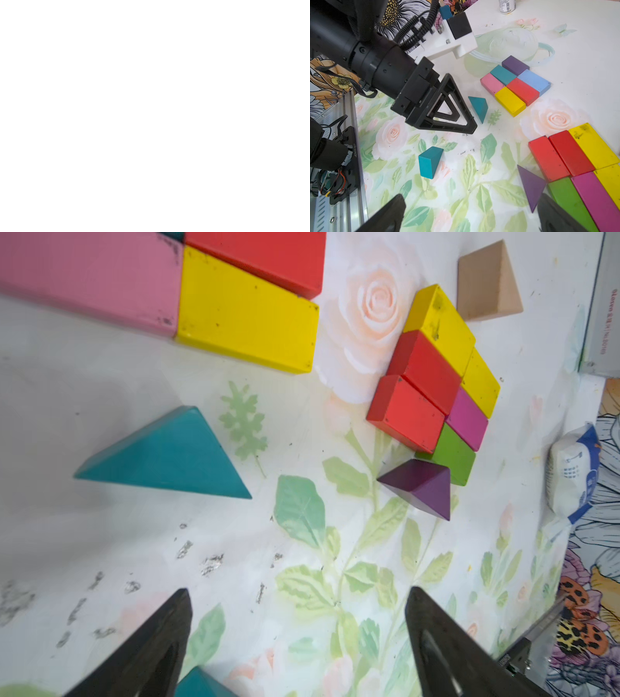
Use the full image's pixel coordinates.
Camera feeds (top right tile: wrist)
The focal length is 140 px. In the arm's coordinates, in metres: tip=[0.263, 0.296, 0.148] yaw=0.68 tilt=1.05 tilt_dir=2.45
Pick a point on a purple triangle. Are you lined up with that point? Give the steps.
Purple triangle: at (529, 186)
Where the gripper would land if it went straight down: (501, 207)
Offset right in the picture ≈ 0.044 m
Offset up in the picture ≈ 0.021 m
Picture right, in the arm's axes = (cos(yaw), sin(yaw)) = (cos(0.68), sin(0.68)) = (0.778, 0.629)
Picture up, in the arm's axes = (-sin(yaw), cos(yaw)) = (-0.629, 0.778)
Move = offset right · picture right + offset up · picture up = 0.044 · (0.778, 0.629) + 0.021 · (-0.629, 0.778) = (0.021, 0.044) m
New position = tip + move = (0.263, 0.296) + (0.021, 0.044) = (0.284, 0.340) m
Length of the move = √(0.021² + 0.044²) = 0.049 m
Lined up (within 0.02 m)? 0.049 ≥ 0.02, so no
